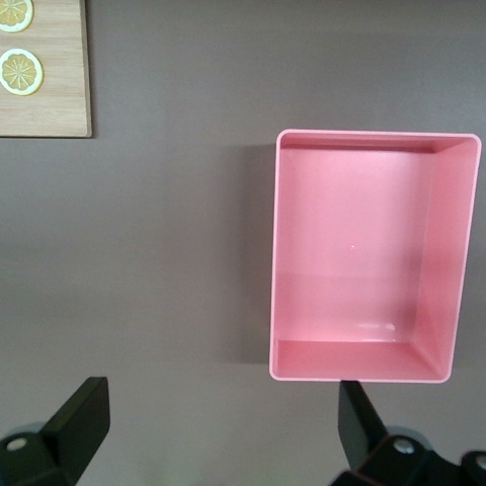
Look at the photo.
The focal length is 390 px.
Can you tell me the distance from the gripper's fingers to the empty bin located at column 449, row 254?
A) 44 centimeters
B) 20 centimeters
A
